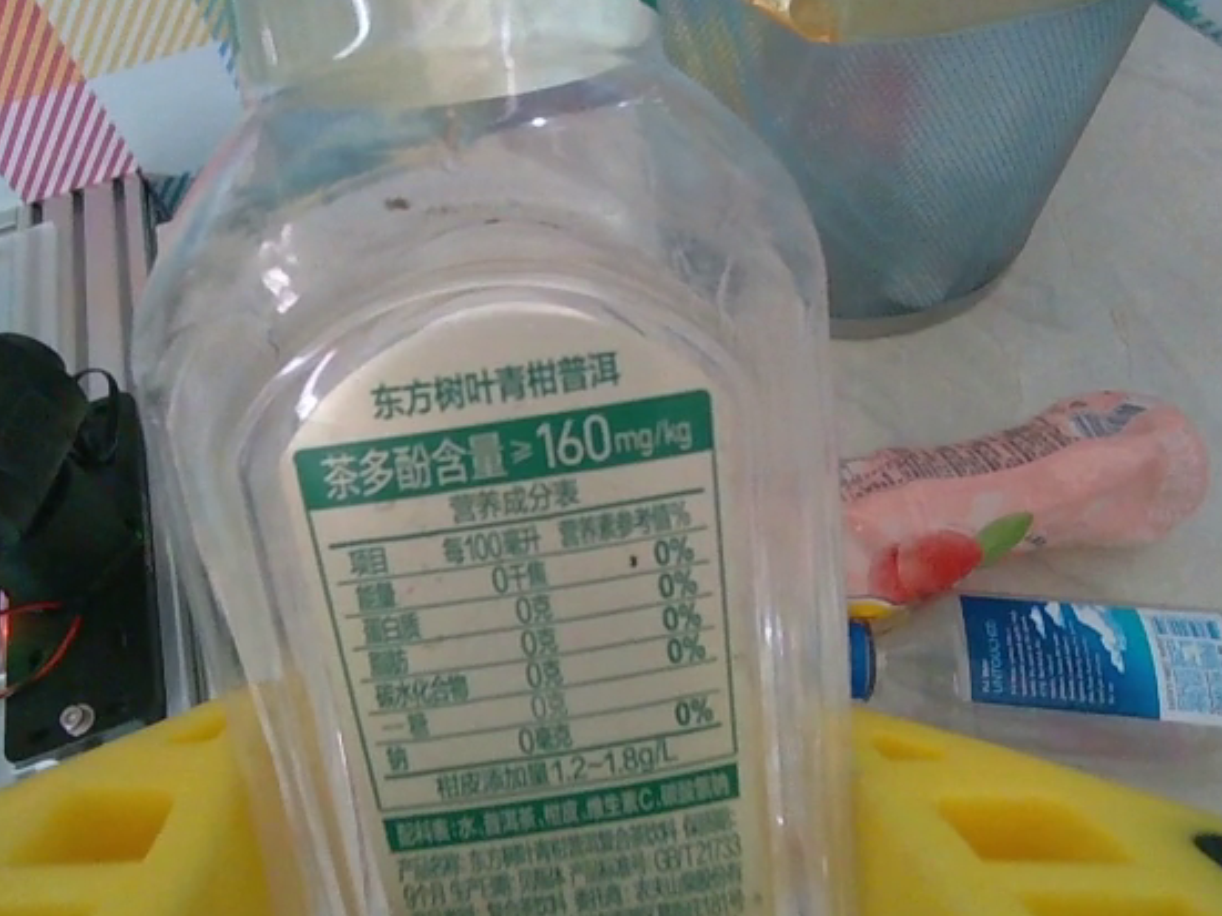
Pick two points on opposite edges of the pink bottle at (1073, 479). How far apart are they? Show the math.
Physical span ≈ 14.9 cm
Edges: (845, 542), (1202, 444)
Apparent span = √((1202 − 845)² + (542 − 444)²) = 370 px
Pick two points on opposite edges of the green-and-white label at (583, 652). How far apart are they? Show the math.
Physical span ≈ 3.1 cm
Edges: (336, 675), (729, 639)
Apparent span = √((729 − 336)² + (675 − 639)²) = 395 px
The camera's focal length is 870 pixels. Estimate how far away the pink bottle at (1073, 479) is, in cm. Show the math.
Distance from the camera = focal length × physical span / apparent span = 870 × 14.9 / 370 = 35.0 cm
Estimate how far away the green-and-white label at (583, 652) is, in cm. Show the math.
Distance from the camera = focal length × physical span / apparent span = 870 × 3.1 / 395 = 6.8 cm
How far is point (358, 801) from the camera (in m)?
0.069
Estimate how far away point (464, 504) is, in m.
0.064
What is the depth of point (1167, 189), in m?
0.503
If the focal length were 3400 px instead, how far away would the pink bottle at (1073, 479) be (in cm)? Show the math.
Distance from the camera = focal length × physical span / apparent span = 3400 × 14.9 / 370 = 136.9 cm
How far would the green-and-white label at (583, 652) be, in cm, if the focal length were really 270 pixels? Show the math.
Distance from the camera = focal length × physical span / apparent span = 270 × 3.1 / 395 = 2.1 cm
